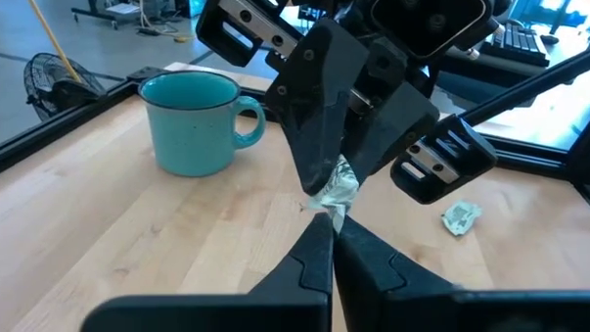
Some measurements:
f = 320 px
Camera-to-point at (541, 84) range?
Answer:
Approximately 16.0 inches
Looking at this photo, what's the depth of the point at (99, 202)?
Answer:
Approximately 13.2 inches
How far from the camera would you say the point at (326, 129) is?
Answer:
Approximately 5.0 inches
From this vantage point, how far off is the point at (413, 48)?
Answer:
Approximately 6.8 inches
